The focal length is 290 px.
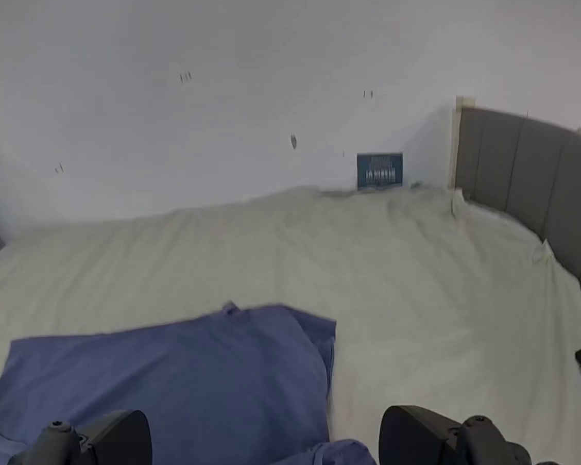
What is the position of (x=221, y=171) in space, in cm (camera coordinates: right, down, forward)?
(-25.0, -23.0, 105.5)

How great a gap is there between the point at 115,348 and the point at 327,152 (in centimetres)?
90.7

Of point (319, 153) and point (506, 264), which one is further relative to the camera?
point (319, 153)

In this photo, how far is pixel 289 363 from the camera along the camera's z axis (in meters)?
0.335

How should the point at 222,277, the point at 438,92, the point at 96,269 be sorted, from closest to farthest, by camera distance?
the point at 222,277, the point at 96,269, the point at 438,92

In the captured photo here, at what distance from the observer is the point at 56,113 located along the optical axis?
35.17 inches

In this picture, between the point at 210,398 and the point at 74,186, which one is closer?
the point at 210,398

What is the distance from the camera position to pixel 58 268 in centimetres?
68.4

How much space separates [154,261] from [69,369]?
34.7cm

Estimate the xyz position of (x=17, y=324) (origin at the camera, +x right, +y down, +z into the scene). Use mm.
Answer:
(-634, 187, 456)

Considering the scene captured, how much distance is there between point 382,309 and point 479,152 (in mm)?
684

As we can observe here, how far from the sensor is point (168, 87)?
912mm

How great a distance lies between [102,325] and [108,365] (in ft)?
0.387

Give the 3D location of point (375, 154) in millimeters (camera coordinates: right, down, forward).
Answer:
(313, -294, 1048)

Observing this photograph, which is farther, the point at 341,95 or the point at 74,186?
the point at 74,186

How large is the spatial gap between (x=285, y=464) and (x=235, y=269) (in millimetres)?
412

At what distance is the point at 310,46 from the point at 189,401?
1.043m

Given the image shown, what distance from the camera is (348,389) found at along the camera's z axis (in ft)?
1.072

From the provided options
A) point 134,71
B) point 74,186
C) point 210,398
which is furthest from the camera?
point 74,186

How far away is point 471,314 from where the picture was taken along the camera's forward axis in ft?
1.343

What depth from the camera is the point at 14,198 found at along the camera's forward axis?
1020 mm

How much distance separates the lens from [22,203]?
103.7 centimetres

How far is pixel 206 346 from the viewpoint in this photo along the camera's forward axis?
39.4 cm
